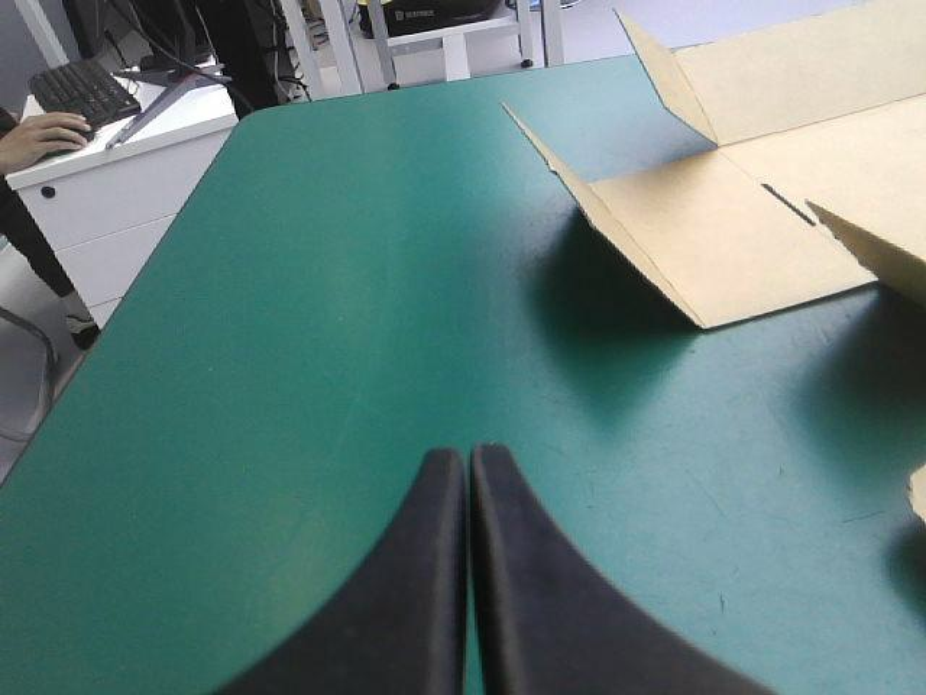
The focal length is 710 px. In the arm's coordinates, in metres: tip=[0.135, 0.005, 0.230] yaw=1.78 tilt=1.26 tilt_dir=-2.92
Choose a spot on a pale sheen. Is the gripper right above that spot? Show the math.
Pale sheen: pixel (378, 261)
Where the gripper would land: below the picture
Offset right in the picture ≈ -0.060 m
Offset up in the picture ≈ 0.325 m
Picture right, in the arm's axes = (cos(yaw), sin(yaw)) = (cos(1.78), sin(1.78)) = (-0.208, 0.978)
Picture up, in the arm's axes = (-sin(yaw), cos(yaw)) = (-0.978, -0.208)
Move = offset right · picture right + offset up · picture up = -0.060 · (-0.208, 0.978) + 0.325 · (-0.978, -0.208) = (-0.305, -0.126) m
Goal = tip + move = (0.135, 0.005) + (-0.305, -0.126) = (-0.170, -0.121) m
Length of the move = √((-0.305)² + (-0.126)²) = 0.330 m
Lined up (within 0.02 m)? 0.330 ≥ 0.02, so no
